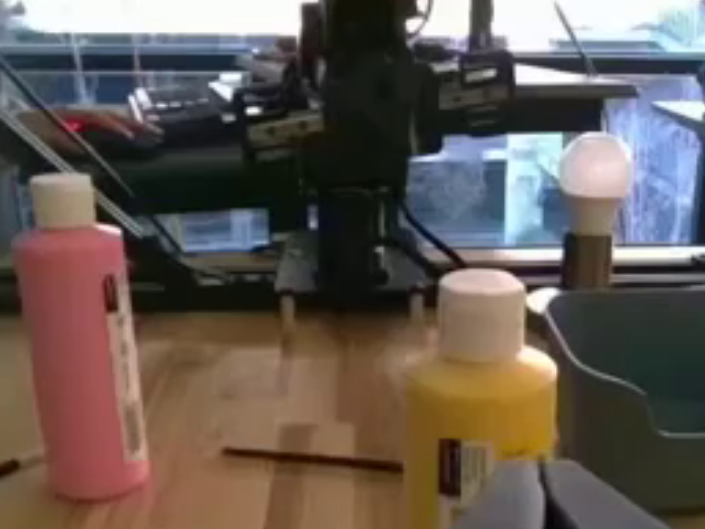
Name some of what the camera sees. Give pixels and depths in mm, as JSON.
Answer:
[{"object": "small yellow bottle", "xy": [484, 407], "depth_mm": 260}]

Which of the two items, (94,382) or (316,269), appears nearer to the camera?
(94,382)

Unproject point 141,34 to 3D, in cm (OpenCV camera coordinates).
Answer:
(-79.5, -87.8, 362.9)

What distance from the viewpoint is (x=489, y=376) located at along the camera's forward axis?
26.5 cm

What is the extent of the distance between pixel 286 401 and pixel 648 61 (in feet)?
10.66

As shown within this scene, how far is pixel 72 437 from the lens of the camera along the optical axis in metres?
0.46

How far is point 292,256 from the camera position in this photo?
82.1 cm

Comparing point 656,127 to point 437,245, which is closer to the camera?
point 437,245

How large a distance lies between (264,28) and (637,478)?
3.35 meters

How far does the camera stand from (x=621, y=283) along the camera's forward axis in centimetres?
76.6

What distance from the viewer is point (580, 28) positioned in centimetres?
348.4

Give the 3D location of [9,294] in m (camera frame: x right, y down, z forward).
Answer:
(-0.276, 0.027, 0.764)

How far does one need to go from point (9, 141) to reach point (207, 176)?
35.6cm

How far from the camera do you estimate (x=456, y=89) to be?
1.962ft

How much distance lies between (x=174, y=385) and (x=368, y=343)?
0.15 meters

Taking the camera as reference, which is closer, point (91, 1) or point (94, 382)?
point (94, 382)

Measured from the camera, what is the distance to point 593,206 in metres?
0.67

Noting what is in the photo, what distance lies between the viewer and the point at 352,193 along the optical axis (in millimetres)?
740
